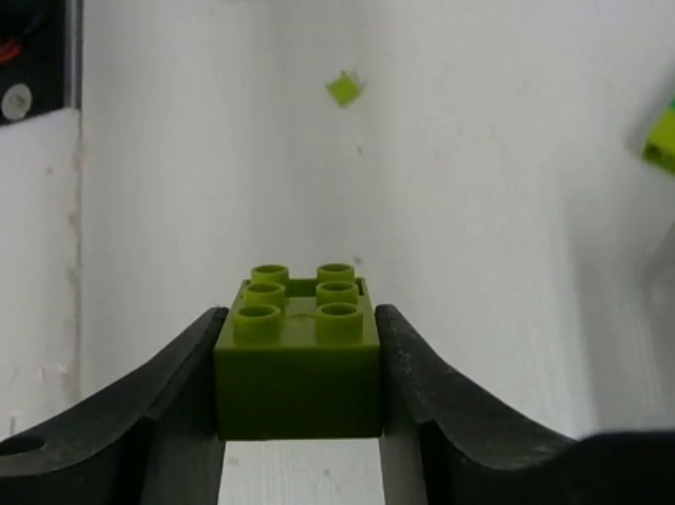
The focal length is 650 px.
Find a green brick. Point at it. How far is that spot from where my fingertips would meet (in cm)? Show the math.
Where the fingertips would meet: at (304, 322), depth ≈ 14.9 cm
Green brick: at (296, 357), depth ≈ 11.9 cm
Forward = object depth - fingertip depth = 11.9 - 14.9 = -3.0 cm
Right of the fingertips ≈ 0.0 cm
Down from the fingertips ≈ 0.3 cm
Distance = sqrt(forward^2 + right^2 + down^2) = sqrt((-3.0)^2 + 0.0^2 + 0.3^2) = 3.0 cm
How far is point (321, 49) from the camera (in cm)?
43.3
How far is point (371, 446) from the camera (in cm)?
36.7
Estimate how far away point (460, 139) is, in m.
0.387
